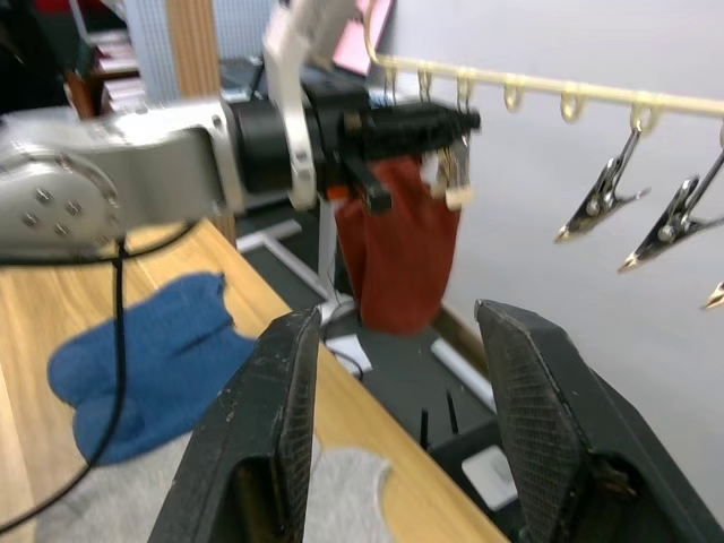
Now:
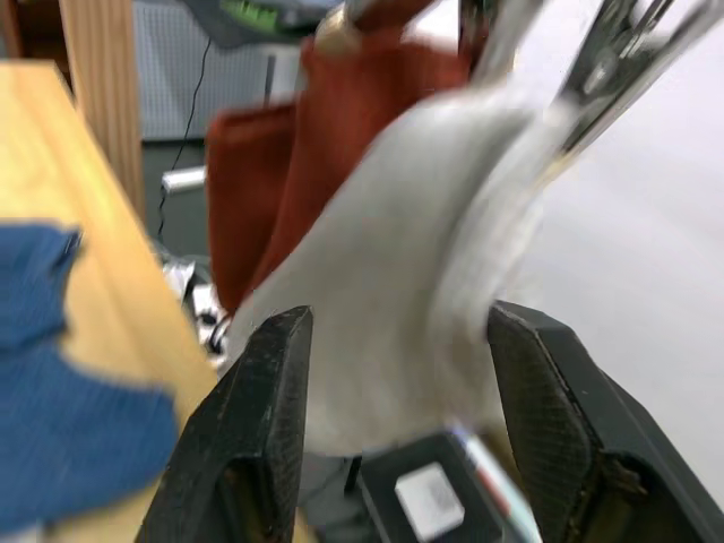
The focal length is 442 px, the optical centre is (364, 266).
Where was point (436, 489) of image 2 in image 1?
[498, 466]
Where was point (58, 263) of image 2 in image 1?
[218, 291]
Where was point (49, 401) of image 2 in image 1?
[236, 353]
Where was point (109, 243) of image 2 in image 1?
[239, 278]
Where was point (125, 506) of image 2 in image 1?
hidden
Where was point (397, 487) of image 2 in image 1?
[463, 468]
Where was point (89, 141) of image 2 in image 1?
[210, 223]
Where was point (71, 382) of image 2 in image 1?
[244, 344]
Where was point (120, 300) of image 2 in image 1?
[254, 306]
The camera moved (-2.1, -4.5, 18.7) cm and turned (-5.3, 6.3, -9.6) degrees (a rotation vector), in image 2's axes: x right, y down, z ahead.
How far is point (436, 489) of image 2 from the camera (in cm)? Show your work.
Same point in image 1: (498, 466)
Lens distortion: small
Without the rotation = (498, 466) rotated by (5.3, -6.3, 9.6) degrees = (413, 429)
Shift in y = 429 - 489 = -60 px
Pixels from centre = 429 - 266 = 163 px
Depth = (focal length · move down - pixels from centre · move ahead) / shift = (442 · (-4.5) - 163 · 18.7) / (-60) = (-1989 - 3048.1) / (-60) = -5037.1 / (-60) = 84.0 cm
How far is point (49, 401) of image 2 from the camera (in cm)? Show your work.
Same point in image 1: (236, 353)
Lens distortion: too large to triangulate
Depth ≈ 20.2 cm
